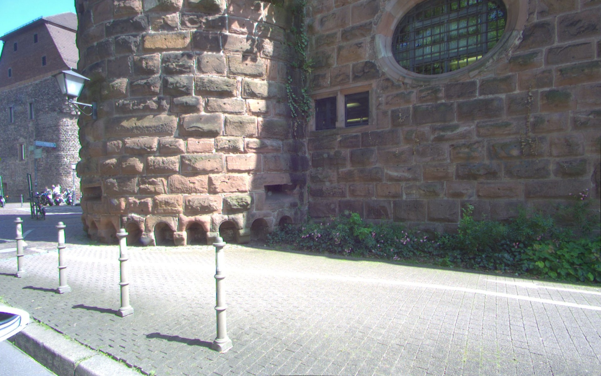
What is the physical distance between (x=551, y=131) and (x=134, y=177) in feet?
27.4

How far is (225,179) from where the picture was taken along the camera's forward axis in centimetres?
688

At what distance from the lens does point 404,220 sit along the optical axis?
6.88m

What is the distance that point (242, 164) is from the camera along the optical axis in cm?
698

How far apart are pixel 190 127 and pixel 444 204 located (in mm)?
5645

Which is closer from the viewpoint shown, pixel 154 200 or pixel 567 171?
pixel 567 171

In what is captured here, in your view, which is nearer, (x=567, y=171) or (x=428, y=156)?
(x=567, y=171)

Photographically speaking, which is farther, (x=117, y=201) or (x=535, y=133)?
(x=117, y=201)

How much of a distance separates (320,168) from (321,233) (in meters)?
1.90

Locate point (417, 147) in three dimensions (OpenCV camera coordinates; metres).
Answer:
(2.56, -0.98, 6.73)

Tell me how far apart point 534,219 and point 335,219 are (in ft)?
11.7

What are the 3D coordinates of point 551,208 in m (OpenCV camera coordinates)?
(4.53, 0.25, 5.55)

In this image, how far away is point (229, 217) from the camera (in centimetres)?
695

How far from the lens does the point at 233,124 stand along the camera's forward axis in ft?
22.6

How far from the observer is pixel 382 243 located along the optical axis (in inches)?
249

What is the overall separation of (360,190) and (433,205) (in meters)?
1.66

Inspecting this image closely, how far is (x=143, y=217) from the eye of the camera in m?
6.83

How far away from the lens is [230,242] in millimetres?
7277

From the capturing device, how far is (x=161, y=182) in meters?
6.72

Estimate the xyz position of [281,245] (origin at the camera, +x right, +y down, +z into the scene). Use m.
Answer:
(-0.46, 1.17, 7.29)

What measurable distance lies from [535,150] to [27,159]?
5032 cm
